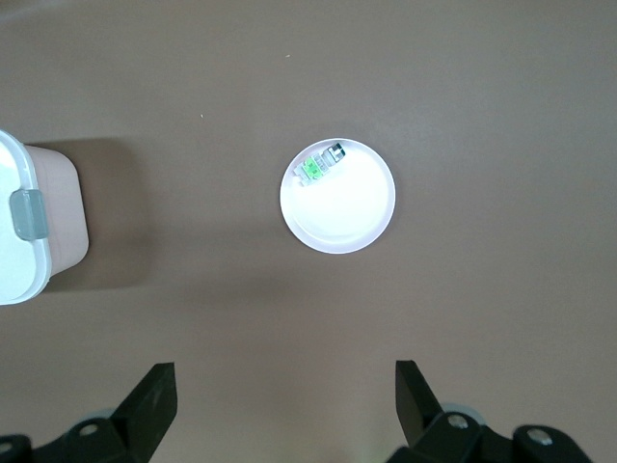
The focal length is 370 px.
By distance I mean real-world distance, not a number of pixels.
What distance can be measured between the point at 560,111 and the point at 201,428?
82.3 centimetres

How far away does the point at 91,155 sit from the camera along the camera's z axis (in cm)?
62.0

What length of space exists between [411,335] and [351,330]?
104mm

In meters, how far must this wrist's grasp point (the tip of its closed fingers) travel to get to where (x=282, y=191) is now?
0.457

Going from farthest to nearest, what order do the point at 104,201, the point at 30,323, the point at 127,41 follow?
the point at 30,323 > the point at 104,201 > the point at 127,41

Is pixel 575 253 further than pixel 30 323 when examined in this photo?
No

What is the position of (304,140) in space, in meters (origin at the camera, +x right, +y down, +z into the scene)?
(-0.010, -0.150, 0.603)

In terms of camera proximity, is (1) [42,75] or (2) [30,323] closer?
(1) [42,75]

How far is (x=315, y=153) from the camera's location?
0.579 m

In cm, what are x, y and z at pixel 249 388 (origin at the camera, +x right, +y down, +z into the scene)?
(-11.2, 28.2, 67.5)

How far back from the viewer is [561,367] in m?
0.645

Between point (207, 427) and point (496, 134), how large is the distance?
0.721m

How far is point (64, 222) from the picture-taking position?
561 millimetres

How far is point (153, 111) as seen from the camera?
1.983 ft

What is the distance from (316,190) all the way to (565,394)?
1.858 ft

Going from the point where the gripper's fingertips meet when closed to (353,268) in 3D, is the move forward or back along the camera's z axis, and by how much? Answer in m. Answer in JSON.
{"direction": "forward", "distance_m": 0.468}

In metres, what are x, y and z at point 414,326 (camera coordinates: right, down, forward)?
(0.179, 0.162, 0.644)

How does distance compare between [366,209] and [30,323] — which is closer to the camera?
[366,209]

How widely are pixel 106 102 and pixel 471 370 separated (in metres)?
0.769

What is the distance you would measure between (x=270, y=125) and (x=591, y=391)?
0.719m

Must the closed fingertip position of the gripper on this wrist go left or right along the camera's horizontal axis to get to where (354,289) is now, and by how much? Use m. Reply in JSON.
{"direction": "right", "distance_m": 0.085}

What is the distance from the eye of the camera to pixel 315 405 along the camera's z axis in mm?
675

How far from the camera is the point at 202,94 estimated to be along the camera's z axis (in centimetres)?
59.7

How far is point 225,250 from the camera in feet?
2.088

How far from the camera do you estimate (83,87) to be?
23.72 inches

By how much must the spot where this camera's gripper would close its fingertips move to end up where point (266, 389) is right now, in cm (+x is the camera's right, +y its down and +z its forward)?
(-6.9, 22.3, 51.0)

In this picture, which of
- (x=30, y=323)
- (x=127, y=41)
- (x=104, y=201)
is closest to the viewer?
(x=127, y=41)
